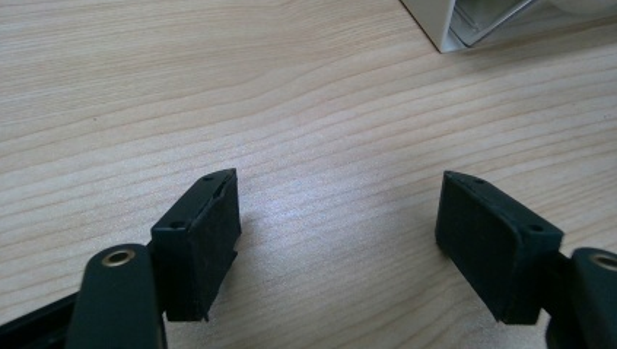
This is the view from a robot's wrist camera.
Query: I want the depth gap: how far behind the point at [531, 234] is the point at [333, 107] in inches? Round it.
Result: 3 inches
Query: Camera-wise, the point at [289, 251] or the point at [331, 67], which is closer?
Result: the point at [289, 251]
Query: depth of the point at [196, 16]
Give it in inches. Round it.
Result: 6 inches
